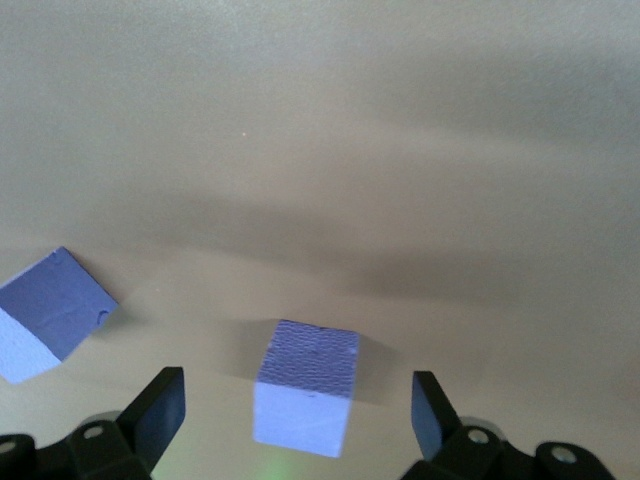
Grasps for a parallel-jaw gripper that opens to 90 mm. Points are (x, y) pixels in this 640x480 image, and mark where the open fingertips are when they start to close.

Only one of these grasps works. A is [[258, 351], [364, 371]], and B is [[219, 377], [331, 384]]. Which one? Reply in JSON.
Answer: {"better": "A", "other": "finger_hits_object"}

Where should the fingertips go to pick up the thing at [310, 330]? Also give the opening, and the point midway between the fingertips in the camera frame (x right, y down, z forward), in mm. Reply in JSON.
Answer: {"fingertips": [[251, 372], [365, 396]], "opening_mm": 81, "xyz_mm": [-11, 97, 268]}

